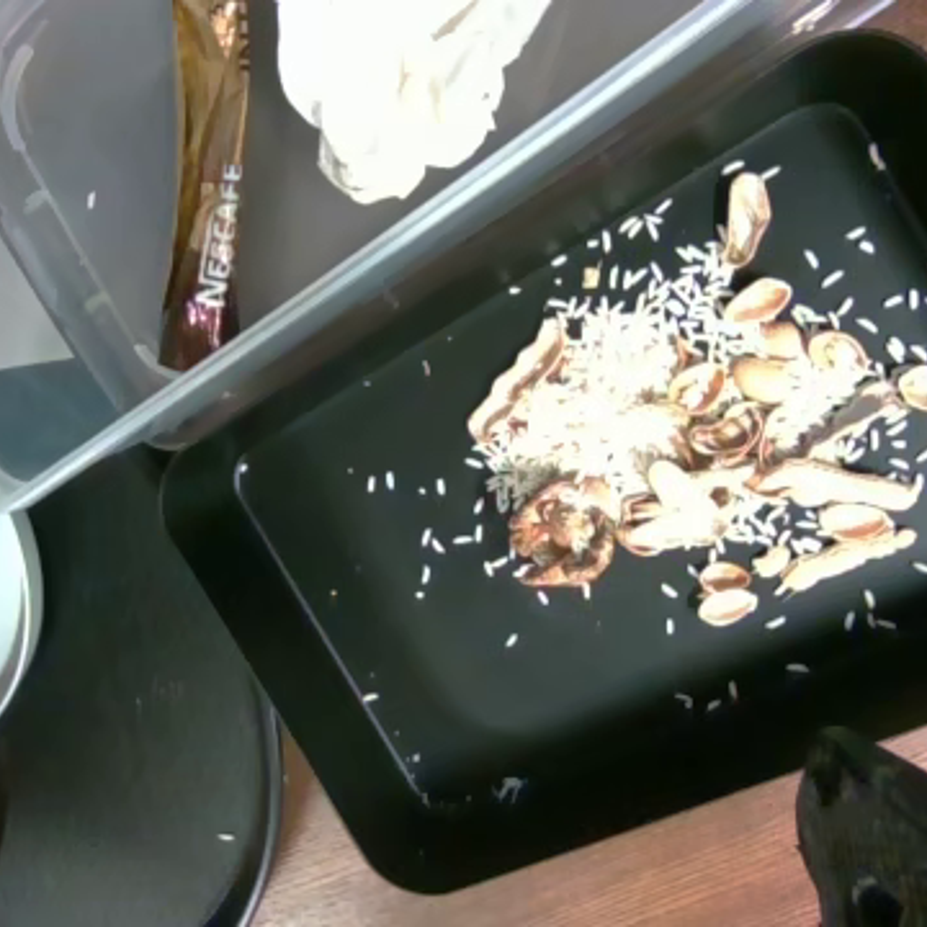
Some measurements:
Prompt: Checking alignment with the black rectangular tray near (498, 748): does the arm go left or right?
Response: right

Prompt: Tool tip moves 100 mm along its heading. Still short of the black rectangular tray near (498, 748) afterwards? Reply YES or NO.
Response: YES

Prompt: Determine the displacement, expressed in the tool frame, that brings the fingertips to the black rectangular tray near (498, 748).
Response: 39 mm right, 167 mm down, 180 mm forward

